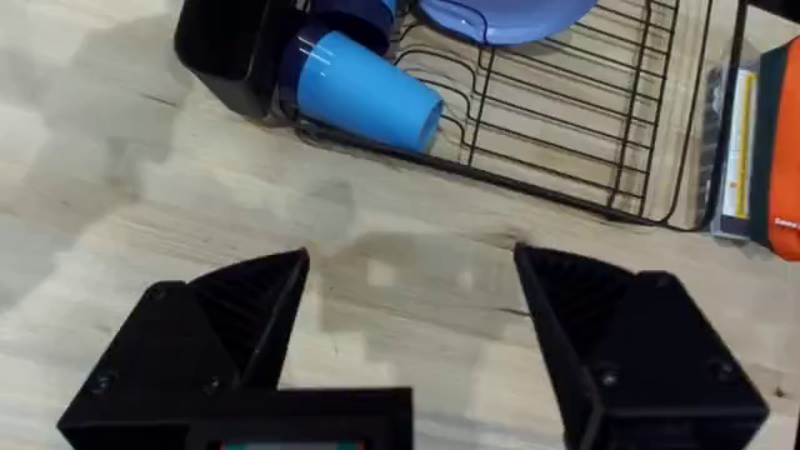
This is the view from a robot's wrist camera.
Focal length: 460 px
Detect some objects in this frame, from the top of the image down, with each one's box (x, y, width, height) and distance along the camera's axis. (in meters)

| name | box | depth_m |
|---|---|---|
| black wire dish rack | [281, 0, 467, 231] | 0.488 |
| blue plastic cup | [280, 24, 162, 128] | 0.354 |

